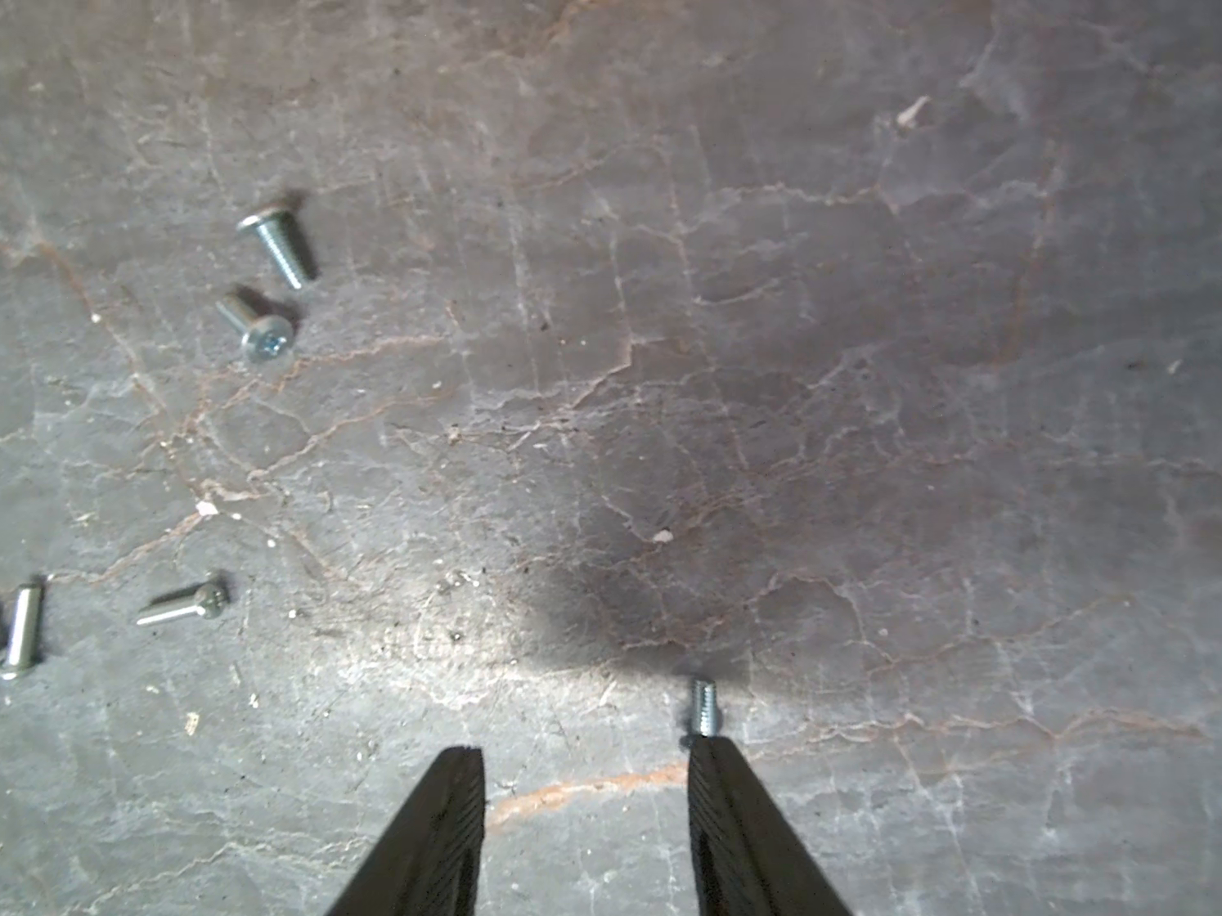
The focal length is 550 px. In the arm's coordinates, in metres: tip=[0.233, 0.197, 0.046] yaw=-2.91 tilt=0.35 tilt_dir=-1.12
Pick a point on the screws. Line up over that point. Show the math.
Screws: pixel (186, 601)
Going straight down, the gripper lands at: (602, 680)
Error right in the picture ≈ -0.102 m
Error up in the picture ≈ 0.017 m
Picture right, in the arm's axes = (cos(yaw), sin(yaw)) = (cos(-2.91), sin(-2.91)) = (-0.973, -0.230)
Picture up, in the arm's axes = (-sin(yaw), cos(yaw)) = (0.230, -0.973)
Move = error right * picture right + error up * picture up = -0.102 * (-0.973, -0.230) + 0.017 * (0.230, -0.973) = (0.103, 0.007) m
Target = tip + move = (0.233, 0.197) + (0.103, 0.007) = (0.336, 0.204) m
Distance to move = sqrt(0.103^2 + 0.007^2) = 0.103 m
Lined up to begin with (within 0.02 m)? 0.103 >= 0.02, so no
